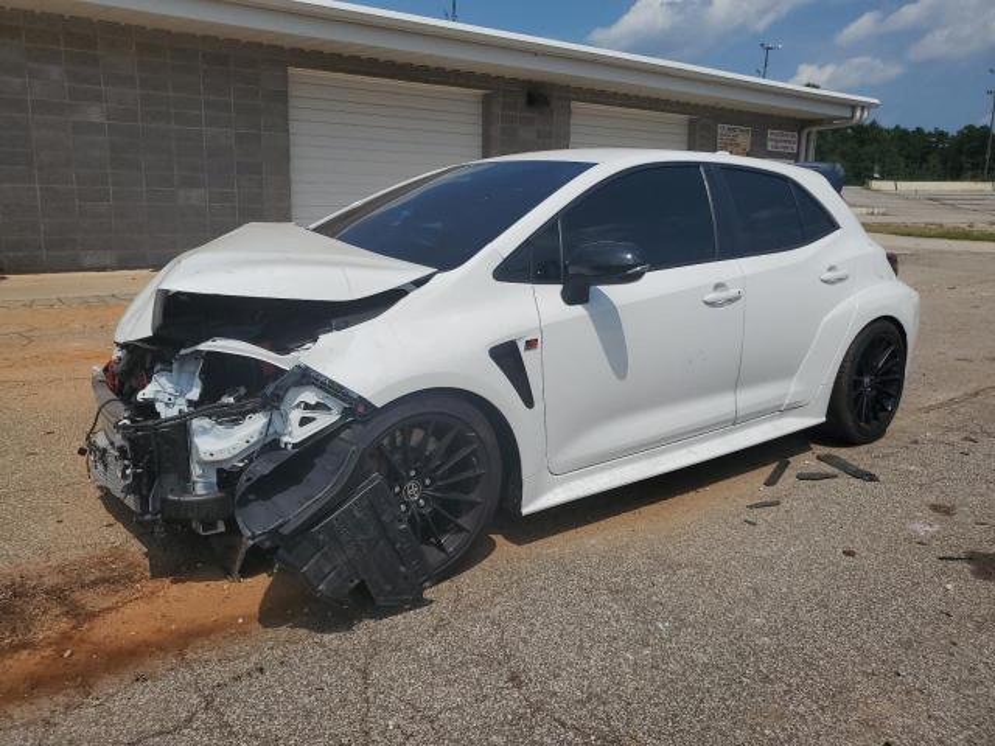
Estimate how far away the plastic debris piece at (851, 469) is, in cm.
488.3
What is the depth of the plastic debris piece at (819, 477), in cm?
473.4
